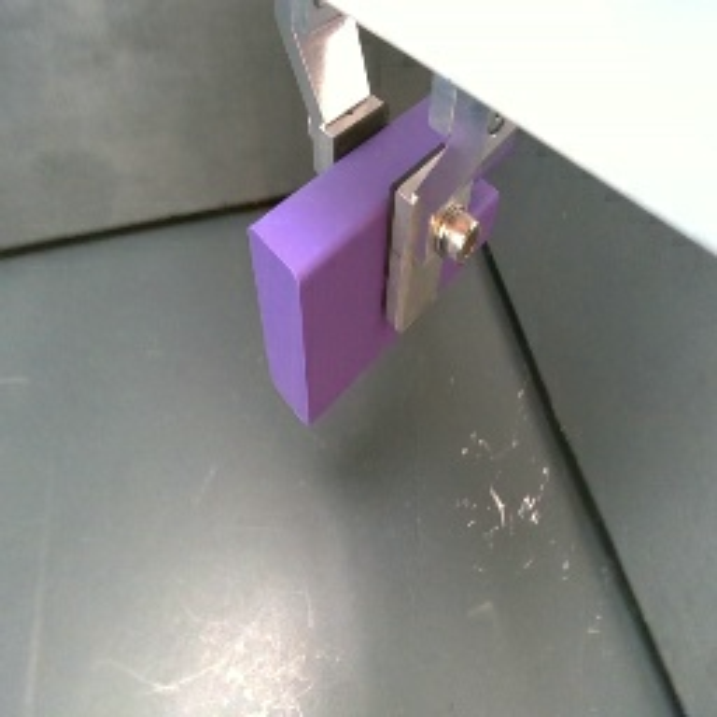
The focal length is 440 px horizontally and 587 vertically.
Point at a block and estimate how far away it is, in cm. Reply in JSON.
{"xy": [320, 256], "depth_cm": 11.6}
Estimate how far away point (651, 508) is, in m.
0.186
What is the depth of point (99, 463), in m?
0.213
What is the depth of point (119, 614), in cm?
18.5
